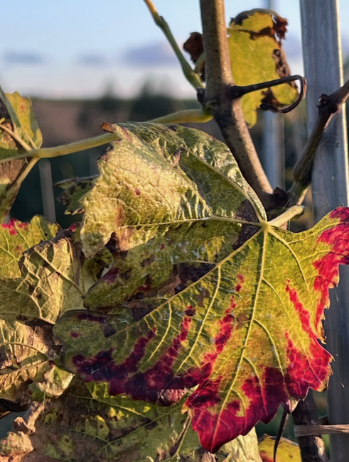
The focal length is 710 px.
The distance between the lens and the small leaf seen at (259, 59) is 14 inches.
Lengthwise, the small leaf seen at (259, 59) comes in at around 2 inches.
